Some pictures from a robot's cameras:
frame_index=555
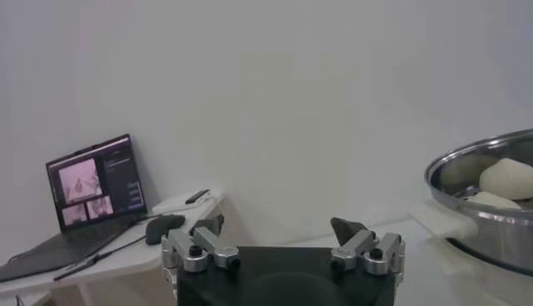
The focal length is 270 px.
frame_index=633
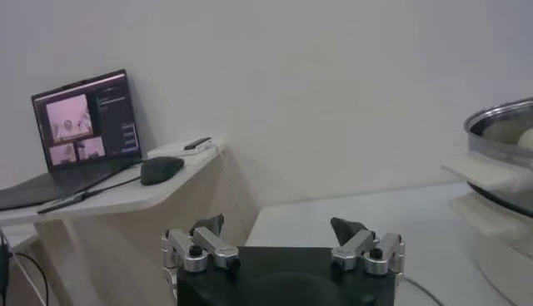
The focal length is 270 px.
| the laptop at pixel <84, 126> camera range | 0.796 m |
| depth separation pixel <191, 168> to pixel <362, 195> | 0.129 m |
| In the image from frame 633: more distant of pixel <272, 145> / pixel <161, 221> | Pixel <161, 221> |
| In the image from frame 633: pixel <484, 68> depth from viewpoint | 0.585 m |
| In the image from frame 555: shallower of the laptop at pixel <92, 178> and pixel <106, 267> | Pixel <106, 267> |
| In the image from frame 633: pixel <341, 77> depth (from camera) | 0.653 m |
